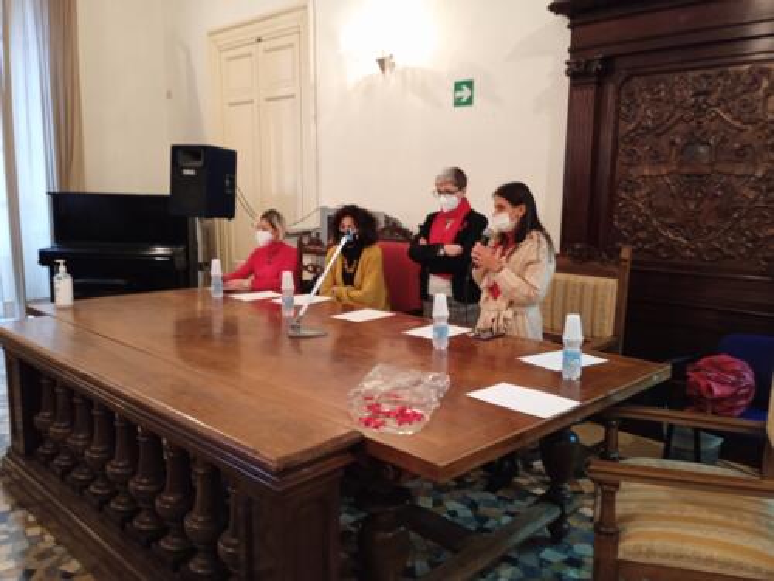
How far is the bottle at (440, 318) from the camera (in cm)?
270.6
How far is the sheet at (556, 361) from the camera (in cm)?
251.1
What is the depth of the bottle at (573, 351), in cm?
223.9
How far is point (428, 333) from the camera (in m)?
3.05
